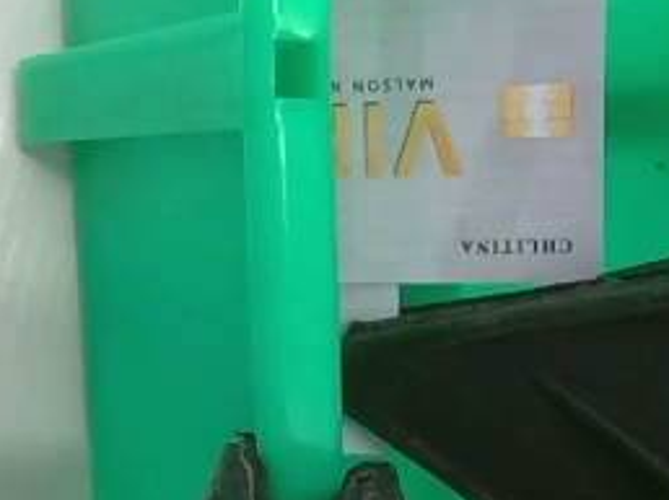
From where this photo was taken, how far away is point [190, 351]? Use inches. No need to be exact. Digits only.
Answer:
6
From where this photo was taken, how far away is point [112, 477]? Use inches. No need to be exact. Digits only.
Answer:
7
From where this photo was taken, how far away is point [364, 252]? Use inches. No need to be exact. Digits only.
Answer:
7
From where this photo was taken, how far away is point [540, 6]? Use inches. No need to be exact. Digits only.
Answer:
6
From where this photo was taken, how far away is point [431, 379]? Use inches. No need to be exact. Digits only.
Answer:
6
